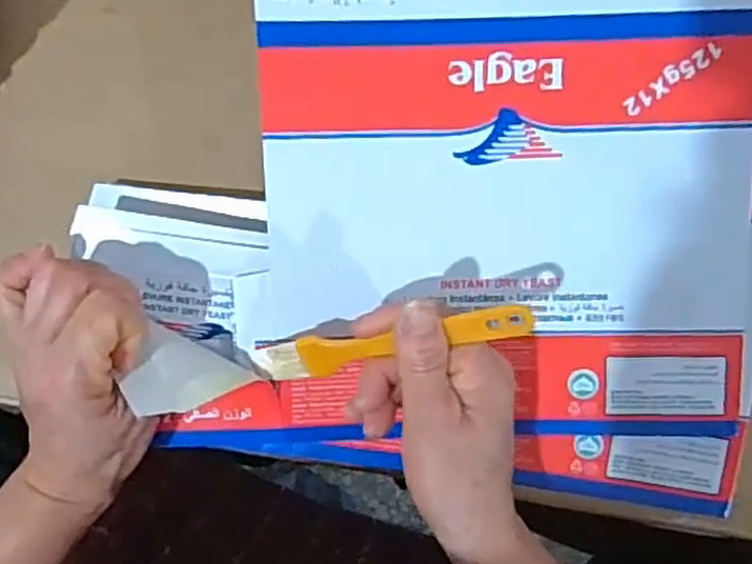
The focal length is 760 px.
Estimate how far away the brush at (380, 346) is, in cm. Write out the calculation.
Edges: (255, 364), (535, 323)
Actual size across the view ~ 12.9 cm
Size in pixels = sqrt((535 - 255)**2 + (364 - 323)**2) = 283 px
Distance = focal length * actual size / size in pixels = 760 * 12.9 / 283 = 34.6 cm
